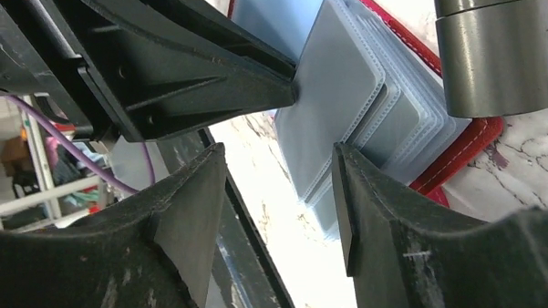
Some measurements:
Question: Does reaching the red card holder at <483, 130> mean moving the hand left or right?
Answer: Right

